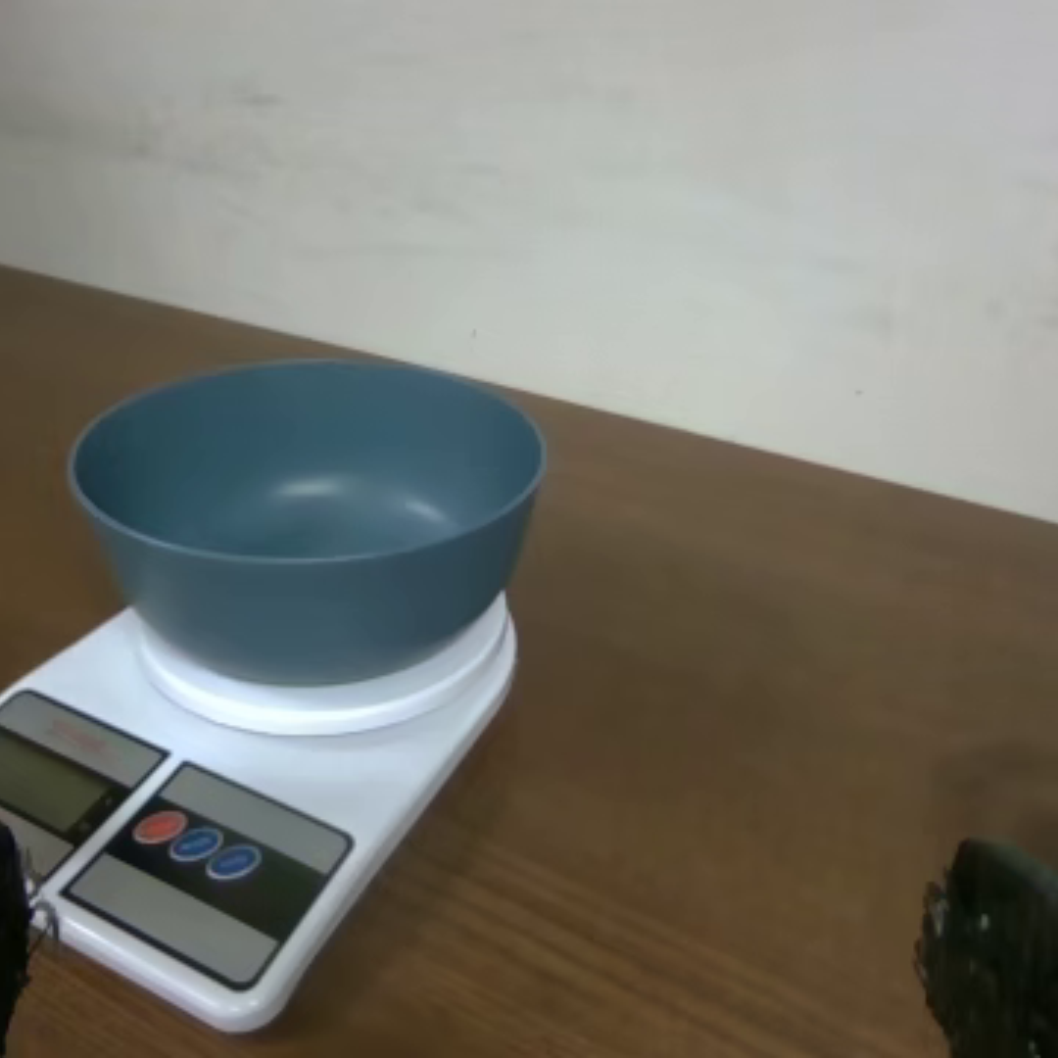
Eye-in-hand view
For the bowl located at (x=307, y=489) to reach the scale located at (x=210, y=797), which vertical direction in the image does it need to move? Down.
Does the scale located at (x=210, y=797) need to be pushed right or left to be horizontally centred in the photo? Right.
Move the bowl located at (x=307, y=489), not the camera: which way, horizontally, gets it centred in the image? Right.
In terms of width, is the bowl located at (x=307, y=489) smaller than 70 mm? No.
